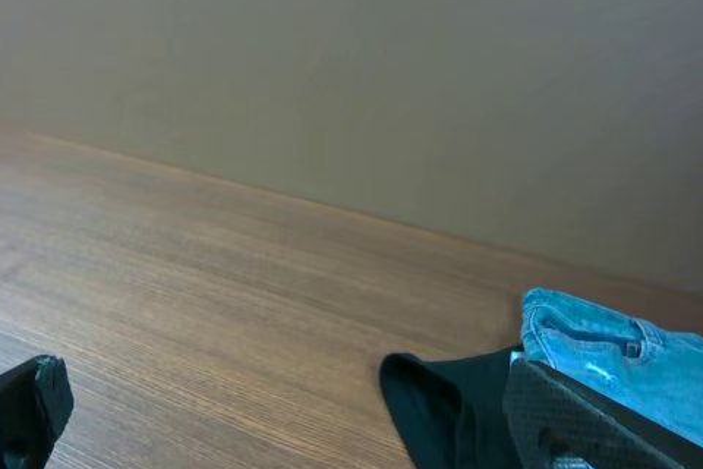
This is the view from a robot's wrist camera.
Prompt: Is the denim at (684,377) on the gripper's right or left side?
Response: right

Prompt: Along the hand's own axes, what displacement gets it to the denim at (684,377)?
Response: right by 293 mm, down by 189 mm, forward by 196 mm

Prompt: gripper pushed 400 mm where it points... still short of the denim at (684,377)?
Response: no

